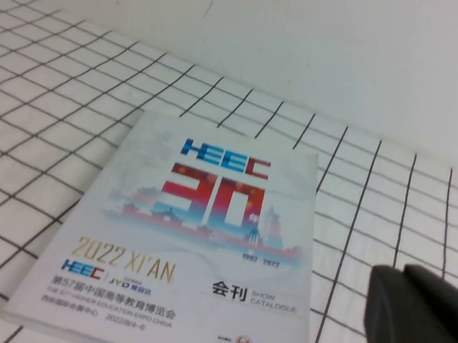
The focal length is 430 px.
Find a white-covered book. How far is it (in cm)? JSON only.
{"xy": [184, 246], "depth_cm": 38.8}
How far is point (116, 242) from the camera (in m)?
0.37
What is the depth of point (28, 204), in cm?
39.4
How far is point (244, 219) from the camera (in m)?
0.43
